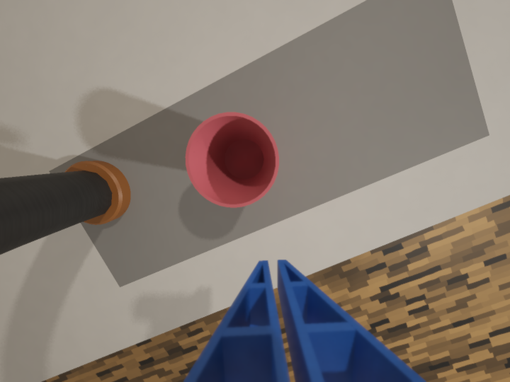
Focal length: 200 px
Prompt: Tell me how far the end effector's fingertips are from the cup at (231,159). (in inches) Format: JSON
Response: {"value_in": 7.4}

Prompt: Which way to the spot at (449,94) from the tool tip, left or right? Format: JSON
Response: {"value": "right"}

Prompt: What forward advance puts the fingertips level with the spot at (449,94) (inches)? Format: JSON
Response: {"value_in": 6.2}

